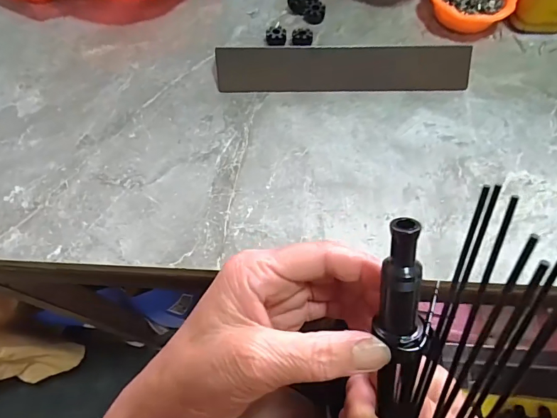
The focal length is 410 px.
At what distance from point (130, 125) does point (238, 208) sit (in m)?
0.123

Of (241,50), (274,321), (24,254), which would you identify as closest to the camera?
(274,321)

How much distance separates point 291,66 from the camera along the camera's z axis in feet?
1.192

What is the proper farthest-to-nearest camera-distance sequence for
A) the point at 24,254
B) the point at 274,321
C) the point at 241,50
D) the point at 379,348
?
the point at 241,50 → the point at 24,254 → the point at 274,321 → the point at 379,348

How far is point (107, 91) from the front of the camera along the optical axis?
14.36 inches

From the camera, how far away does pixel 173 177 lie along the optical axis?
328 millimetres

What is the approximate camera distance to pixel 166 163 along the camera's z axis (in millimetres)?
334

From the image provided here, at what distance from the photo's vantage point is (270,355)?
0.190 m

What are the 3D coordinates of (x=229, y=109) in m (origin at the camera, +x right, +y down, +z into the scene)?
(-0.043, -0.086, 0.356)

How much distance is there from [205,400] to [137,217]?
0.161 m

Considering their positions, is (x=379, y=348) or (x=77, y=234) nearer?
(x=379, y=348)

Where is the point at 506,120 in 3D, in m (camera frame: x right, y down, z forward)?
(0.194, -0.075, 0.349)

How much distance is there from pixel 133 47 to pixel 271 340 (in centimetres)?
31.8

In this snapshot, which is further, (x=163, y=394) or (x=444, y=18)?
(x=444, y=18)

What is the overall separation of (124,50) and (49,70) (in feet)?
0.229

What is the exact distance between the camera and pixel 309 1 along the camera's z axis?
397 millimetres

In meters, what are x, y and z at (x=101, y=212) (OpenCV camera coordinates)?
(-0.136, 0.003, 0.316)

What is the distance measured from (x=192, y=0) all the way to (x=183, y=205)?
229 millimetres

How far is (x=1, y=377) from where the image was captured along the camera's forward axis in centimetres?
81.3

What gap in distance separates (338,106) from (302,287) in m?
0.187

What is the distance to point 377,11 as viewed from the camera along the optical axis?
1.330ft

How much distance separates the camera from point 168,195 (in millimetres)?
321

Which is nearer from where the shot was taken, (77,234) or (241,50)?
(77,234)
